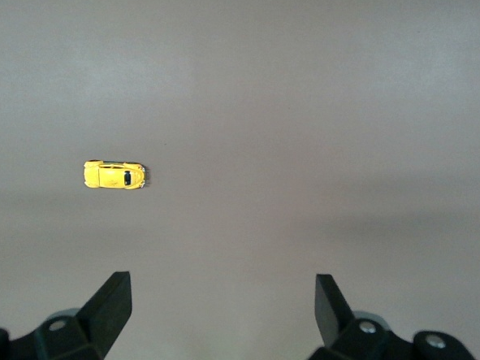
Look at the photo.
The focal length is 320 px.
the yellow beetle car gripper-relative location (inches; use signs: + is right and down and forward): (-9.2, -0.2, +14.9)
